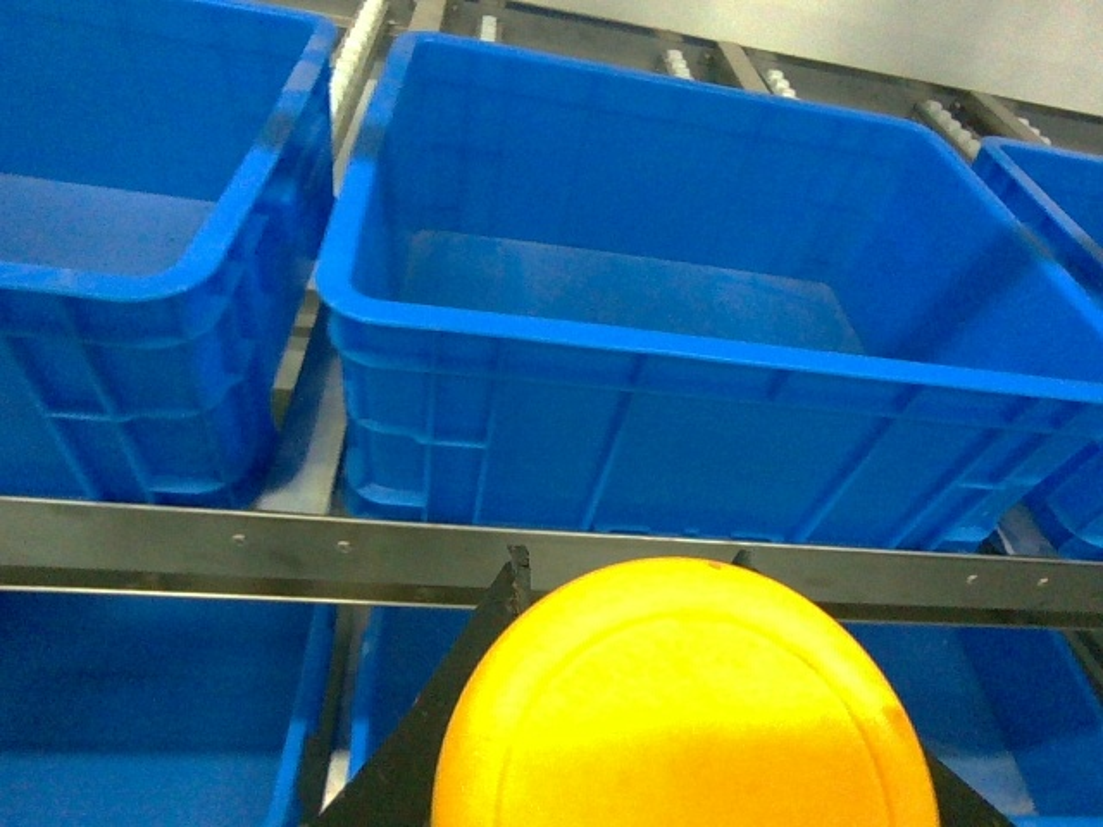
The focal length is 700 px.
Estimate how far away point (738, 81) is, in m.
0.956
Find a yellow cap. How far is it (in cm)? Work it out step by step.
Position in the image: (673, 693)
Opposite edges: (464, 692), (893, 692)
Size in pixels = 893 - 464 = 429 px
True size ≈ 4.2 cm
Depth = focal length · true size / size in pixels = 700 · 4.2 / 429 = 6.9 cm
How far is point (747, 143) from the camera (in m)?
0.545
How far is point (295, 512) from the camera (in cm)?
37.2
